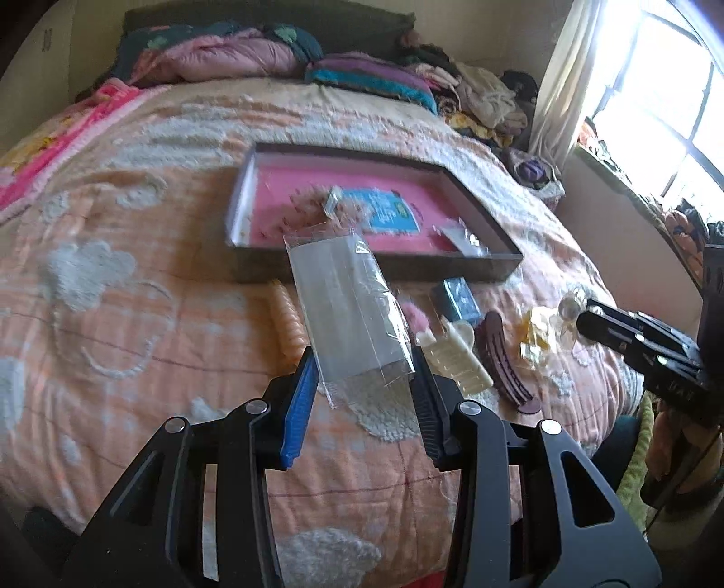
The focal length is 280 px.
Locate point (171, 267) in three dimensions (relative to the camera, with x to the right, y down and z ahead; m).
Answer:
(-0.162, -0.018, 0.197)

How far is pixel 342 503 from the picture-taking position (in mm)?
131

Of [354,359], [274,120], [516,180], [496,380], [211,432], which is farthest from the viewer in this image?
[516,180]

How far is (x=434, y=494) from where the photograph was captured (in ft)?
0.476

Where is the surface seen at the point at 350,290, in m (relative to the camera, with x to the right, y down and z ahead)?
(-0.005, 0.001, 0.123)

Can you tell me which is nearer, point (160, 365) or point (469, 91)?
point (160, 365)

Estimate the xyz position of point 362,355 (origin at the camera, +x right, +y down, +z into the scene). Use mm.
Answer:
(1, 26, 108)

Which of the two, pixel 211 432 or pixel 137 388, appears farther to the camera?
pixel 137 388

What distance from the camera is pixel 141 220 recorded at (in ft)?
0.725

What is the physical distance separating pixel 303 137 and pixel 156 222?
0.312m

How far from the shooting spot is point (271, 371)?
172mm

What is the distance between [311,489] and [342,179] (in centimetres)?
35.1

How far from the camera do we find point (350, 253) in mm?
134

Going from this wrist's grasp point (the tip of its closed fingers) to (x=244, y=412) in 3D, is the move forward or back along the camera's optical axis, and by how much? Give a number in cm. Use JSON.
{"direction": "back", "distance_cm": 5.7}

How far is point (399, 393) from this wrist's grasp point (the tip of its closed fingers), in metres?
0.075

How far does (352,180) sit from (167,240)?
25.0 centimetres

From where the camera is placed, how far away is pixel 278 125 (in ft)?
1.524

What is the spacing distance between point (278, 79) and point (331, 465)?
130.6cm

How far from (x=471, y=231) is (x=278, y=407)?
1.122 feet

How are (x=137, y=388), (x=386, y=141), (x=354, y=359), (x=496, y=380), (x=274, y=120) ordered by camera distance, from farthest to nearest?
(x=386, y=141)
(x=274, y=120)
(x=496, y=380)
(x=137, y=388)
(x=354, y=359)

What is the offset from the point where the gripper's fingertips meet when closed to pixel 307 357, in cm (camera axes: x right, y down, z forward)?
(-2.1, -0.8, -2.4)

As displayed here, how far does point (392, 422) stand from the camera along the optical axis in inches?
6.78

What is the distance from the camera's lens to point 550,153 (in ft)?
4.522

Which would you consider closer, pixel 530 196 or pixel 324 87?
pixel 530 196

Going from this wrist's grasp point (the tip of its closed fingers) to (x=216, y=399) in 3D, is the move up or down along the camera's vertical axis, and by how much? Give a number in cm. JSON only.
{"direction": "down", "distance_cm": 3.6}

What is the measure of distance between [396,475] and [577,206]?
6.312ft

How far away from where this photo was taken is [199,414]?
139 millimetres
